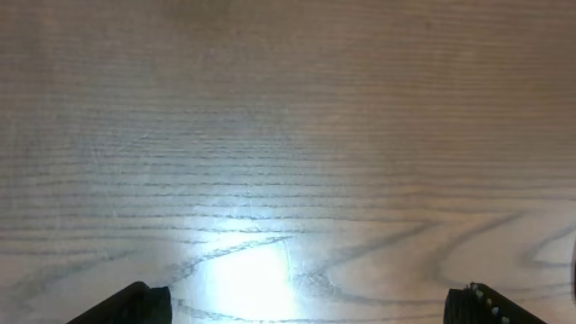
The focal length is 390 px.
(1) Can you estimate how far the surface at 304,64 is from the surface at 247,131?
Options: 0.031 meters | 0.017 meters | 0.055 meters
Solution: 0.055 meters
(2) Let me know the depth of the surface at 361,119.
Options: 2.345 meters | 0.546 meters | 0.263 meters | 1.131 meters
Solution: 0.263 meters
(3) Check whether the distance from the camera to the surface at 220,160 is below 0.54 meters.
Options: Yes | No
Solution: Yes
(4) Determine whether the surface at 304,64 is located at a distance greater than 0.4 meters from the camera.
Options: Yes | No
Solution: No
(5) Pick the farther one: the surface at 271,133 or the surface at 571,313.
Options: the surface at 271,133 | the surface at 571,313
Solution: the surface at 571,313
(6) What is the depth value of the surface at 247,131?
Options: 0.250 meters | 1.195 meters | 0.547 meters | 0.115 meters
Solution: 0.250 meters
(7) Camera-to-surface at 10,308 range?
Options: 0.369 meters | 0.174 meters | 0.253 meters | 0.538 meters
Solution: 0.253 meters
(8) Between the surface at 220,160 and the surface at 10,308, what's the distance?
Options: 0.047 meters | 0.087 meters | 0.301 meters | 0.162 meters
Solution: 0.162 meters
